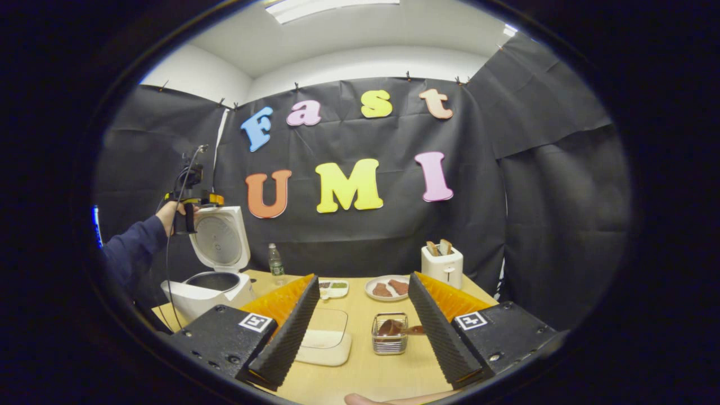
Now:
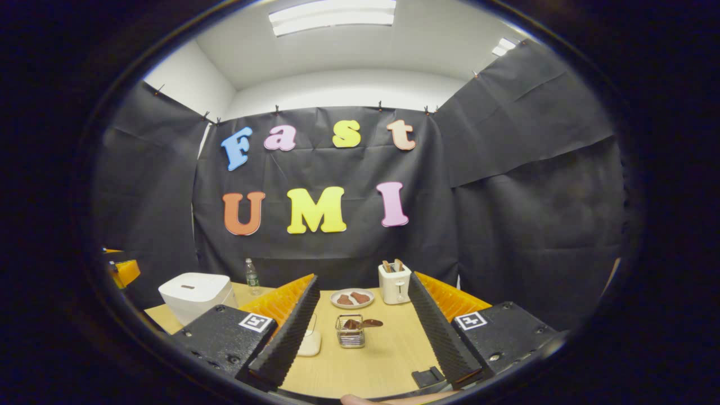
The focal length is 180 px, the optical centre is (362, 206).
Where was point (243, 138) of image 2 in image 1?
[263, 118]
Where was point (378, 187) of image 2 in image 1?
[416, 157]
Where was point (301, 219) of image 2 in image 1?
[332, 196]
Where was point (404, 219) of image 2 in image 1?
[448, 193]
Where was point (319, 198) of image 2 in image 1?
[351, 172]
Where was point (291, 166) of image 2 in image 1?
[318, 140]
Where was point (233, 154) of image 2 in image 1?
[254, 135]
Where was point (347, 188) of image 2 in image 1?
[382, 160]
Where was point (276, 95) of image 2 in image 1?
[294, 77]
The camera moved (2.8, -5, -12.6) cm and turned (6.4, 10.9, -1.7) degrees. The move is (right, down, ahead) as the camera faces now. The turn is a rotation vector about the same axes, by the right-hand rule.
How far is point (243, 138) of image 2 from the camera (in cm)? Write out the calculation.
Same point in image 1: (263, 118)
Lens distortion: too large to triangulate
Depth: about 103.7 cm
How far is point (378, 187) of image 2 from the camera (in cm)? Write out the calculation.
Same point in image 1: (416, 157)
Lens distortion: too large to triangulate
Depth: about 112.2 cm
